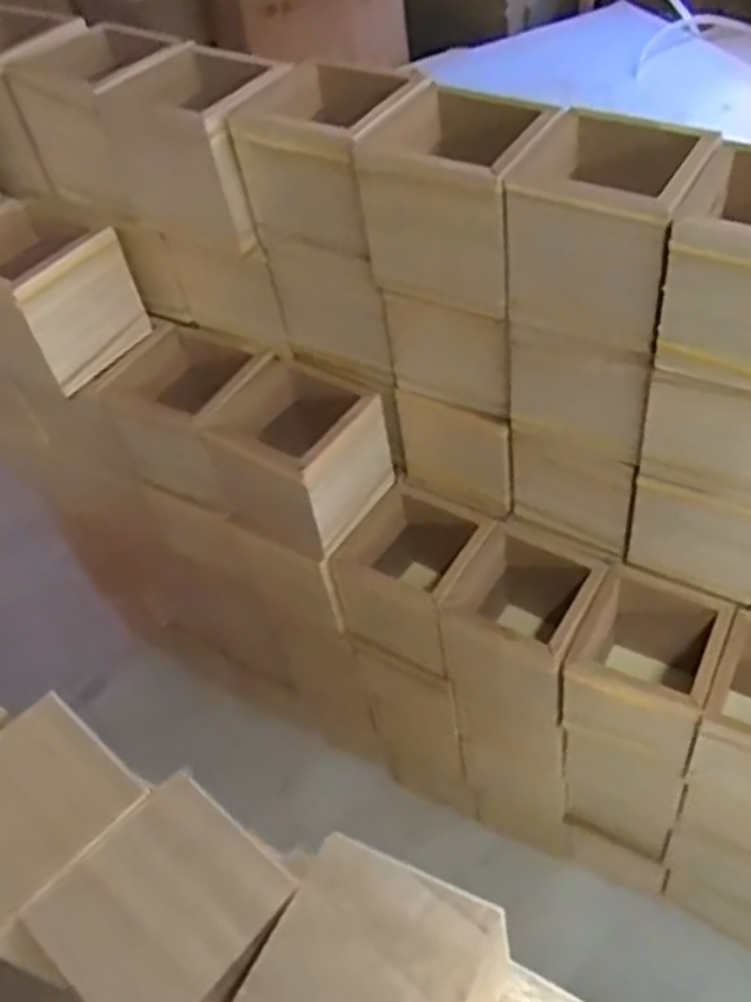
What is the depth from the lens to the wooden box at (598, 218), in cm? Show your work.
Edges: (632, 118), (576, 339)
Actual span across the line of sight ≈ 12.9 cm
Span in the image = √((632 - 576)² + (339 - 118)²) = 228 px
Focal length ≈ 880 px
Distance = focal length × actual span / span in the image = 880 × 12.9 / 228 = 49.8 cm
